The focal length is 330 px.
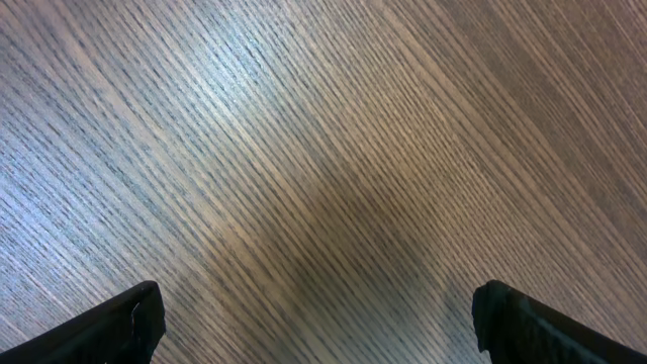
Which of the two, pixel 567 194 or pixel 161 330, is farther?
pixel 567 194

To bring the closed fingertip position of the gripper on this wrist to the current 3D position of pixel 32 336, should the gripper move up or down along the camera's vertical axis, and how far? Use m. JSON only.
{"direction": "down", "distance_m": 0.020}

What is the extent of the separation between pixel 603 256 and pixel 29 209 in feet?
0.720

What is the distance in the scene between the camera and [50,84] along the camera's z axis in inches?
4.31

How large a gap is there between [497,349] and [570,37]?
0.398ft

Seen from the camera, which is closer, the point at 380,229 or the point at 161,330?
the point at 161,330

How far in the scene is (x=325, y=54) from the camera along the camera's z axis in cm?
11.9

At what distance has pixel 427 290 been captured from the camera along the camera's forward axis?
128mm

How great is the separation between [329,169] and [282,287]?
1.86 inches

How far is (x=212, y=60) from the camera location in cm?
11.5

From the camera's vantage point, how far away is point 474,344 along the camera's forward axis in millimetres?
131

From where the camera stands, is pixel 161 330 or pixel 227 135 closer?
pixel 161 330

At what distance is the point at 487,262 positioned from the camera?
0.130 metres

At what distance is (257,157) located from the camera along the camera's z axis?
0.388ft

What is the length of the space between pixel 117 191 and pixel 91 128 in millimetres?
23

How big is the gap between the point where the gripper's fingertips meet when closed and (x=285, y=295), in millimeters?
31

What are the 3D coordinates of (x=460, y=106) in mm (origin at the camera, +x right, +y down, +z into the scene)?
(52, -29, 125)

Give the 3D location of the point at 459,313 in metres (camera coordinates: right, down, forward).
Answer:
(0.053, 0.052, 0.130)

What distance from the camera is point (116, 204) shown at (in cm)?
11.4

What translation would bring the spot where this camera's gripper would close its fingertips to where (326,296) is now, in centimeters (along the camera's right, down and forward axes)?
(0.1, 0.9, 2.9)

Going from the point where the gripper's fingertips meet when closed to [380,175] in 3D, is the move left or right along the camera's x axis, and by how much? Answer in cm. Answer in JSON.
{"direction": "right", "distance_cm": 2.2}

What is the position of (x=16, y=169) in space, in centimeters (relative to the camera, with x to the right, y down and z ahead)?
(-10.4, -0.5, 11.0)

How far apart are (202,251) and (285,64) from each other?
73 mm

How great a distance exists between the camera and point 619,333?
0.138m

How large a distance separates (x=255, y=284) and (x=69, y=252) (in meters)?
0.065
